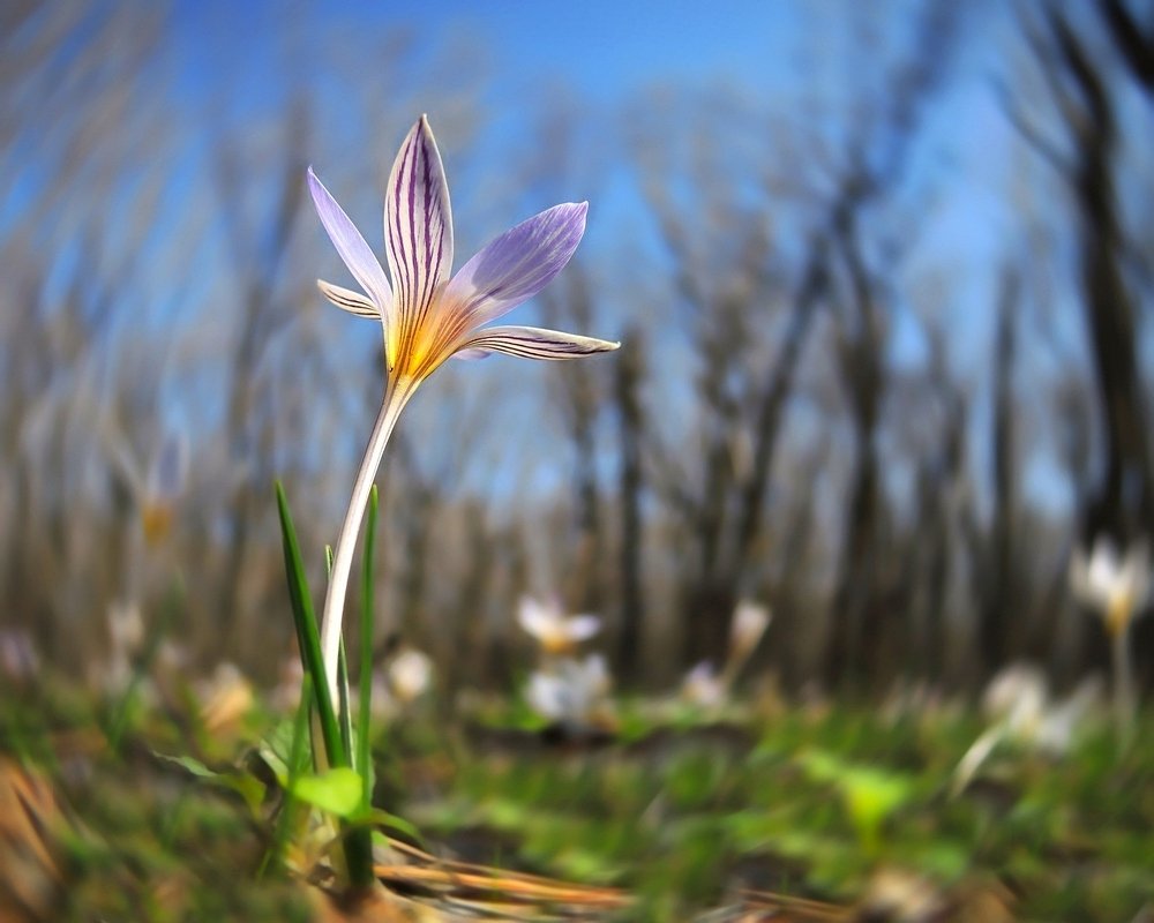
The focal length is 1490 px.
Question: I'm curious how long the blurred white flower at column 1026, row 718 is.
Answer: 0.056 metres

Question: Teleop here, how wide is the blurred white flower at column 1026, row 718 so I can set the jaws?
Answer: 0.033 metres

Question: Do you know how wide the flower petal at column 417, row 226 is?
Answer: 0.011 metres

Question: How long is the flower petal at column 417, row 226 in actual size?
Answer: 0.034 metres

Question: Check which of the flower petal at column 417, row 226 and the blurred white flower at column 1026, row 718 is farther from the camera.
Answer: The blurred white flower

